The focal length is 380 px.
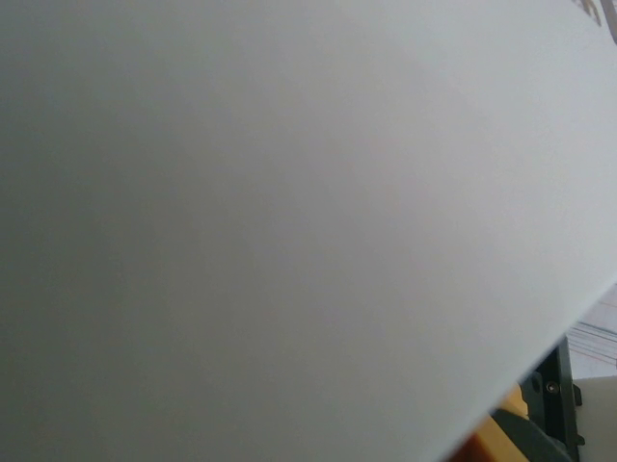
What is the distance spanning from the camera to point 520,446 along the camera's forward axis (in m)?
0.05
